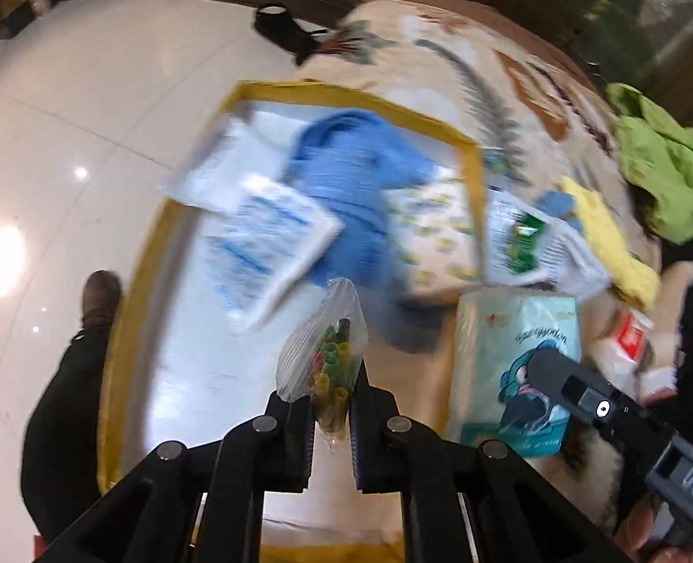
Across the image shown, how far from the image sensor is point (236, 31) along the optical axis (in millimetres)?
760

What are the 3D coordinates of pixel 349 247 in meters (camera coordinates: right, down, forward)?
(0.002, -0.018, 0.169)

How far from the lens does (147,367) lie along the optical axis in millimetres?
157

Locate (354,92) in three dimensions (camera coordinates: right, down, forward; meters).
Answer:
(0.007, -0.128, 0.186)

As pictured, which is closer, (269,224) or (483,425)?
(483,425)

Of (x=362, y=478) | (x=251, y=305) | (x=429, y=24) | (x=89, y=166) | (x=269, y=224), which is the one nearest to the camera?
(x=362, y=478)

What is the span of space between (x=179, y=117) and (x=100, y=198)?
0.936 ft

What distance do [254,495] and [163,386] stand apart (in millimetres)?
138

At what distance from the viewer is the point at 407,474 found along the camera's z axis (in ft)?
0.20

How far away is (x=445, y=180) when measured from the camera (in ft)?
0.59

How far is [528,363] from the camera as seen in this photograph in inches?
4.39

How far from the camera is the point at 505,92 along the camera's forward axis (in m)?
0.30

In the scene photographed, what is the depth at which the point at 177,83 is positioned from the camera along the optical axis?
2.162 ft

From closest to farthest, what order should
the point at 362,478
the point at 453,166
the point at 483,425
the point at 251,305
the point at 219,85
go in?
the point at 362,478, the point at 483,425, the point at 251,305, the point at 453,166, the point at 219,85

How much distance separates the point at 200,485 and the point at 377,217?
152 mm

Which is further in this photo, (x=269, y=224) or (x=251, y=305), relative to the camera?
(x=251, y=305)

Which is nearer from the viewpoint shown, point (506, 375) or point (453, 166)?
point (506, 375)

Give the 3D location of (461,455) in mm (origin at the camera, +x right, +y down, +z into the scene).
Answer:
(31, 46, 70)

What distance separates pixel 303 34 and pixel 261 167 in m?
0.86

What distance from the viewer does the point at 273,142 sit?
211 mm

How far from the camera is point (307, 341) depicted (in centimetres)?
9.1

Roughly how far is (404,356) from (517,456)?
131 millimetres

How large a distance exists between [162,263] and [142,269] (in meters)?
0.02
